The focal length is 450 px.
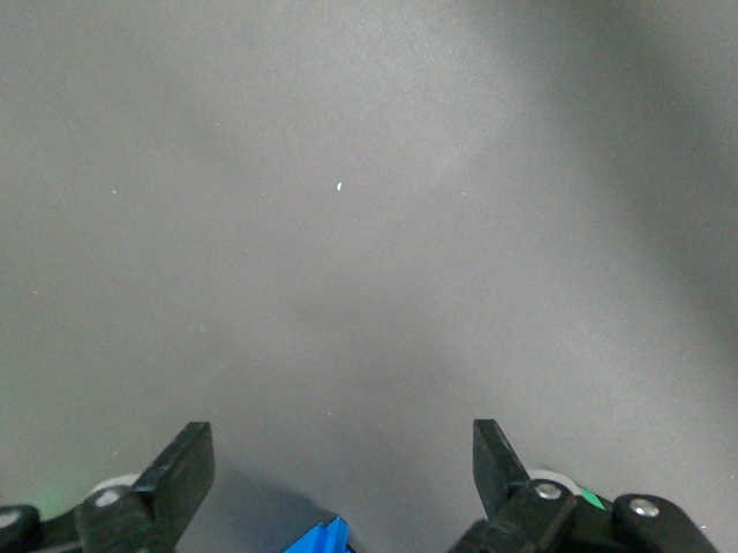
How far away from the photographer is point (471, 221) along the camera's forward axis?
1.331 ft

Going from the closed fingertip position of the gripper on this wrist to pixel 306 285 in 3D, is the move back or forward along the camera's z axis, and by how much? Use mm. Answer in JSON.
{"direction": "forward", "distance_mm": 259}

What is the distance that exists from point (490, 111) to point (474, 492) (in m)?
0.365

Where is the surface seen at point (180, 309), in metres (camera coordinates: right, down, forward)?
(-0.187, 0.027, 0.434)

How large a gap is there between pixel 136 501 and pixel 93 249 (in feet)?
1.305

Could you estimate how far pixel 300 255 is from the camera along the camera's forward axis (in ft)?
1.376

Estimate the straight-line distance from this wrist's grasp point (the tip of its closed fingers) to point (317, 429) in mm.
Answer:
296

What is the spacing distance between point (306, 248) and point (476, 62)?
0.730 feet

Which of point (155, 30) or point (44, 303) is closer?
point (155, 30)

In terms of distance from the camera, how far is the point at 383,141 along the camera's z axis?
0.399 m

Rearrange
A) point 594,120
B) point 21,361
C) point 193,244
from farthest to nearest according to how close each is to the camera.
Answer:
point 21,361 > point 193,244 > point 594,120

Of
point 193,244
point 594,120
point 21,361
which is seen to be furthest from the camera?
point 21,361

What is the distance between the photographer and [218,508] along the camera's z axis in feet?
1.514

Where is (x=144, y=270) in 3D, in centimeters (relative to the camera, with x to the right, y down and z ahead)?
(-22.0, -1.1, 43.0)

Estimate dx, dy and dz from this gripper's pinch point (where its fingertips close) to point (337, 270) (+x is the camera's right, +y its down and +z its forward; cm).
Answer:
(-2.3, -7.3, 25.5)

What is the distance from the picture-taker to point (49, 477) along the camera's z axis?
0.470 m

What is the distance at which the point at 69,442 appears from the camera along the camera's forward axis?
0.463 m

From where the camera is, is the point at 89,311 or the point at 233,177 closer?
the point at 233,177

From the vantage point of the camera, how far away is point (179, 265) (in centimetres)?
42.8

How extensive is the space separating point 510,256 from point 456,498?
248mm

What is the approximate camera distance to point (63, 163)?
419 millimetres

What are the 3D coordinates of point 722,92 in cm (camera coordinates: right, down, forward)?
(29.2, -15.8, 37.1)

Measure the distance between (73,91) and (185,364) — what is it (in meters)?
0.276

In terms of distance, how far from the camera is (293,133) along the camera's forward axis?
404 millimetres

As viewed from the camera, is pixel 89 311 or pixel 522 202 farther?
pixel 89 311

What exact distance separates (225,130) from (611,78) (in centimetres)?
34.3

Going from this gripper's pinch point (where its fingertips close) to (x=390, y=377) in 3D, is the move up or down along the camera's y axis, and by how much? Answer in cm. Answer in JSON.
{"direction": "down", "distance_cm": 3.0}
